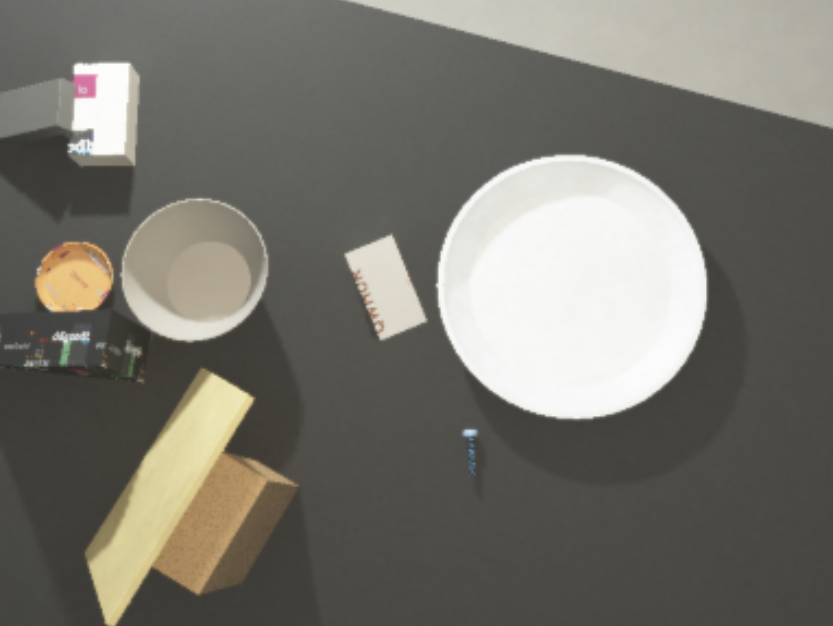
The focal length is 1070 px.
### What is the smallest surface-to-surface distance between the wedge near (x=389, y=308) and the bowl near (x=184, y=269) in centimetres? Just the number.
6.2

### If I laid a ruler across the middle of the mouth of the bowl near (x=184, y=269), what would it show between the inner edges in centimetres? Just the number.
11.2

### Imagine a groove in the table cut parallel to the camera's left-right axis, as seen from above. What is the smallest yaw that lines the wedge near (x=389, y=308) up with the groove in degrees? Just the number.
68

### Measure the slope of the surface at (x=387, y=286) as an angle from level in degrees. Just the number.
26

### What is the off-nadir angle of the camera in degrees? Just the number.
11

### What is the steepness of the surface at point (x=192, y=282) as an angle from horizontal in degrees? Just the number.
0

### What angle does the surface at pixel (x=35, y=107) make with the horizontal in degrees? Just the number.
25

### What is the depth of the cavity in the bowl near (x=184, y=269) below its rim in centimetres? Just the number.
4.7

